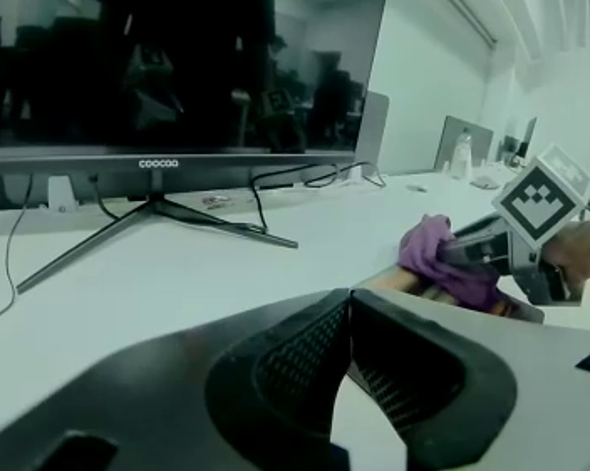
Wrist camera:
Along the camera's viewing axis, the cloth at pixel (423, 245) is 30.6 cm out.
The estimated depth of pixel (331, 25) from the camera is 26.6 cm.
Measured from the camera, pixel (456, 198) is 63.3 cm away.
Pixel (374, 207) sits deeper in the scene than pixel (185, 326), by 28.9 cm.
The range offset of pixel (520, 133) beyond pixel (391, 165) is 70.5 cm.
